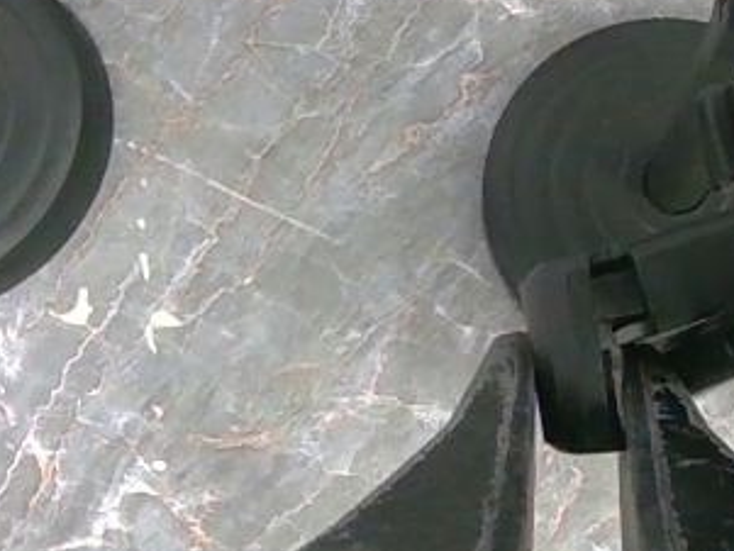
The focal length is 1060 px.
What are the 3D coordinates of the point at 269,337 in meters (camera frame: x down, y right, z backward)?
(0.018, -0.027, -0.330)

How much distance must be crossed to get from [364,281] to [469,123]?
59mm

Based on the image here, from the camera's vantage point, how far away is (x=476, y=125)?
1.083ft

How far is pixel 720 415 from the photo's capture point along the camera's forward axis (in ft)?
1.003

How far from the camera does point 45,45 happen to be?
338mm

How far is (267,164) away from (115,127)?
0.156 feet

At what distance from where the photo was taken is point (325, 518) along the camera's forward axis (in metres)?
0.319

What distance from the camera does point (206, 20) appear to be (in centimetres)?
34.8

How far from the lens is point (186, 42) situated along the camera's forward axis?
0.347 meters

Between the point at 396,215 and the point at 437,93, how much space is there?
41 mm

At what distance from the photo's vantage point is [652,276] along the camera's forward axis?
0.122m

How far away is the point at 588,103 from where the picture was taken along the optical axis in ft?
1.035

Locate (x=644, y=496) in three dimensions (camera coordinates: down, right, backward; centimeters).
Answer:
(2.1, 2.6, -9.6)

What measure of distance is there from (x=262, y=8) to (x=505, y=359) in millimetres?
236

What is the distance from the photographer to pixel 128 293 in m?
0.338

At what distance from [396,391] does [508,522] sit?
235mm

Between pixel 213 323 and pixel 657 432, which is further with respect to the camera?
pixel 213 323

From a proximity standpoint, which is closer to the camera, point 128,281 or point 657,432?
point 657,432

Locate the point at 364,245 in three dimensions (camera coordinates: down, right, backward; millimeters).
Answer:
(-9, 1, -329)

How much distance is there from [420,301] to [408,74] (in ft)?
0.236
